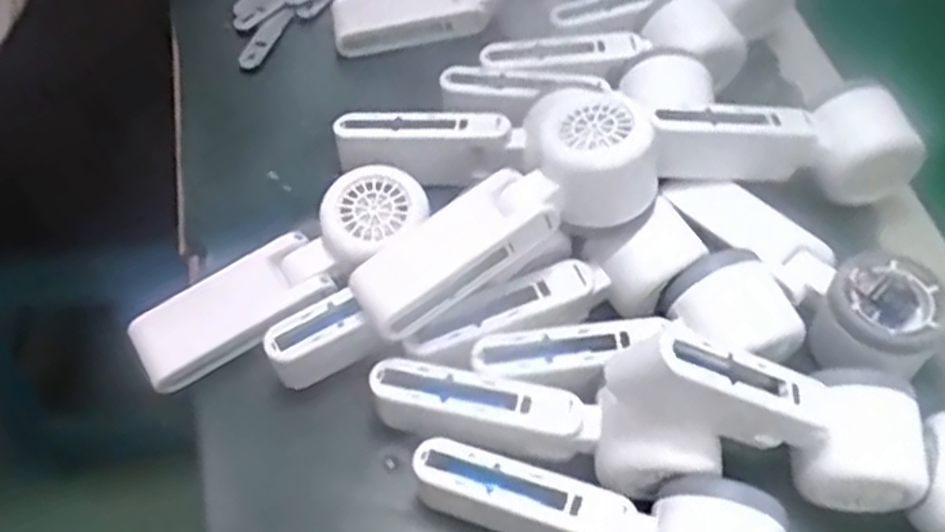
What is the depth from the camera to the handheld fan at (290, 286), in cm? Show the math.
Edge pixels: (145, 367), (415, 180)
Real size parallel to the image plane ≈ 17.3 cm
Size in pixels = √((415 - 145)² + (367 - 180)²) = 328 px
Focal length ≈ 840 px
Distance = focal length · real size / size in pixels = 840 · 17.3 / 328 = 44.3 cm
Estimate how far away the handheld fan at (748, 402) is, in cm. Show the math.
Edge pixels: (599, 404), (922, 427)
Real size parallel to the image plane ≈ 14.8 cm
Size in pixels = √((922 - 599)² + (427 - 404)²) = 324 px
Distance = focal length · real size / size in pixels = 840 · 14.8 / 324 = 38.4 cm
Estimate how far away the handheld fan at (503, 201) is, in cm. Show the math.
Edge pixels: (348, 284), (651, 124)
Real size parallel to the image plane ≈ 17.3 cm
Size in pixels = √((651 - 348)² + (284 - 124)²) = 343 px
Distance = focal length · real size / size in pixels = 840 · 17.3 / 343 = 42.4 cm
